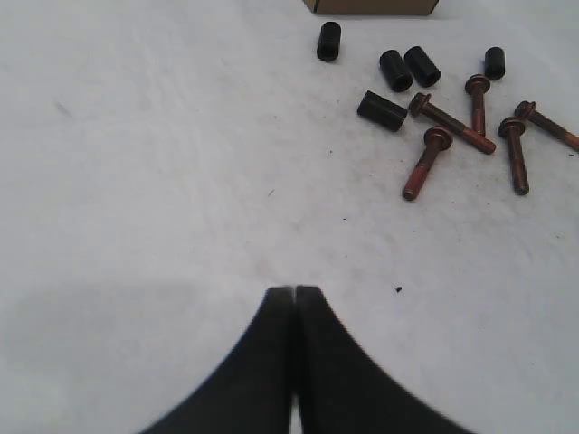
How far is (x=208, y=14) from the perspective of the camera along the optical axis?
36.1cm

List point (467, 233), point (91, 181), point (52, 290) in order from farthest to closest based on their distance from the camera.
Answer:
point (467, 233), point (91, 181), point (52, 290)

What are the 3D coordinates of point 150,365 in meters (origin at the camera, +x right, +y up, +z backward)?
(-0.057, -0.069, -0.184)

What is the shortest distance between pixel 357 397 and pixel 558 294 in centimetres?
26.4

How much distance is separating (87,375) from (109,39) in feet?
0.73

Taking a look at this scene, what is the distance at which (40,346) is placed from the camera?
176 mm

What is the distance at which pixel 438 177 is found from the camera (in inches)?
12.46

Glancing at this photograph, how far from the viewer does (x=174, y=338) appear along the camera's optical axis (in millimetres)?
194

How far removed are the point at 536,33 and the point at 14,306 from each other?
600mm

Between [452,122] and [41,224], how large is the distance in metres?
0.28

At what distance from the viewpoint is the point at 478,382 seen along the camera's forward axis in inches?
8.84

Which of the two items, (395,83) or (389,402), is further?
(395,83)

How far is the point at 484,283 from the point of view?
0.27 m

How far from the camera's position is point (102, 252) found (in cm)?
20.8

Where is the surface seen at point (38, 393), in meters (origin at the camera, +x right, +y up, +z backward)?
(-0.093, -0.073, -0.167)

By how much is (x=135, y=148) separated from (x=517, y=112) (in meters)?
0.32

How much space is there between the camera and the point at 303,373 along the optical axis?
0.334 ft

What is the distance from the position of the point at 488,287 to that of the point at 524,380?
0.05 metres

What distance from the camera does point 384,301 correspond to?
23.8cm

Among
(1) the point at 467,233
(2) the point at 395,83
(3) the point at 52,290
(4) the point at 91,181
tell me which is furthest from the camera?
(2) the point at 395,83

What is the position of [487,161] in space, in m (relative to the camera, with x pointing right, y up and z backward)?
(0.152, 0.028, -0.346)

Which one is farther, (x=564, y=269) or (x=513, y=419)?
(x=564, y=269)

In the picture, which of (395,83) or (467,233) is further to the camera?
(395,83)
